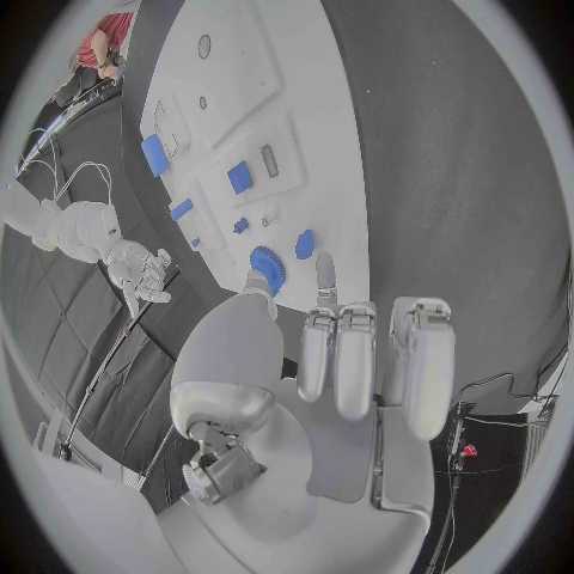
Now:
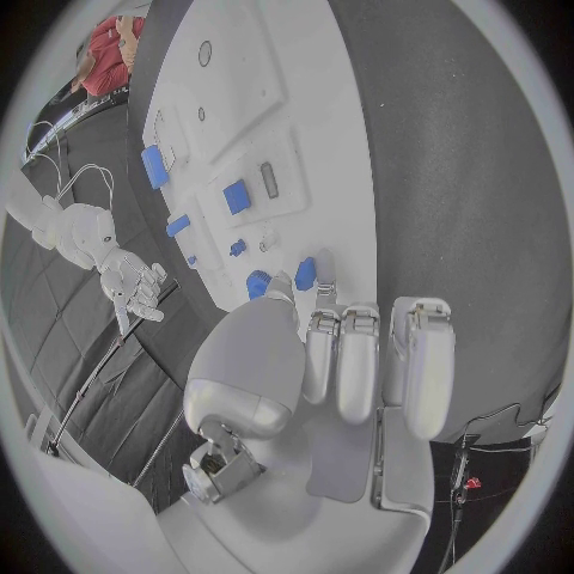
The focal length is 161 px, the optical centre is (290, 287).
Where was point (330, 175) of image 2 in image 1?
[325, 154]
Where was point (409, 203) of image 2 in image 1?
[396, 178]
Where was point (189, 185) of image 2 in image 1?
[191, 170]
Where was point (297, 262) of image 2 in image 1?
[296, 235]
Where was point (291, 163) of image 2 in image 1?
[289, 145]
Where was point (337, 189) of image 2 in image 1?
[331, 167]
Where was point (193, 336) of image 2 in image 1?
[196, 320]
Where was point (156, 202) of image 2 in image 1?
[156, 190]
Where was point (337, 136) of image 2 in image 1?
[330, 120]
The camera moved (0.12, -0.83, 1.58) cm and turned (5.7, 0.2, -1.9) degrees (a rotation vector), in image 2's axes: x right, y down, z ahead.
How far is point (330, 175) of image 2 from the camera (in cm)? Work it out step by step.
Match in image 1: (325, 154)
Lens distortion: too large to triangulate
Estimated depth ≈ 10.4 cm
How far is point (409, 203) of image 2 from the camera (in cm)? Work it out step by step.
Match in image 1: (396, 178)
Lens distortion: too large to triangulate
Estimated depth ≈ 8.8 cm
